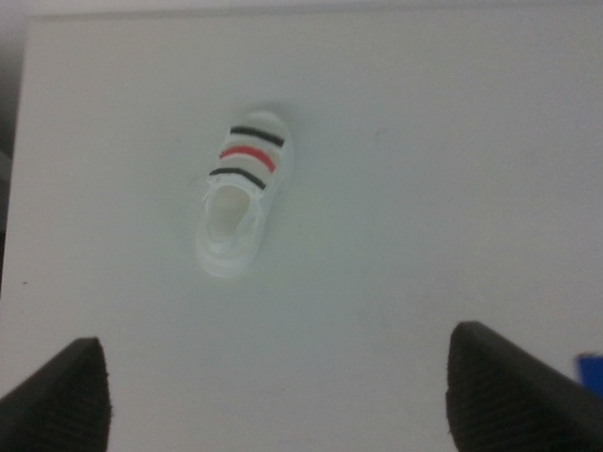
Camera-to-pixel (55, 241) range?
roughly 41.5 centimetres
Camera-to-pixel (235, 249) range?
roughly 41.2 centimetres
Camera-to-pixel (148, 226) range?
roughly 41.9 centimetres
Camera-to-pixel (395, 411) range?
roughly 38.4 centimetres
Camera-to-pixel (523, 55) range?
roughly 46.9 centimetres
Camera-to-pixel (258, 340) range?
roughly 39.6 centimetres
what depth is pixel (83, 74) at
roughly 46.0 centimetres
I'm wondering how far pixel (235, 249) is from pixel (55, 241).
roughly 13.5 centimetres
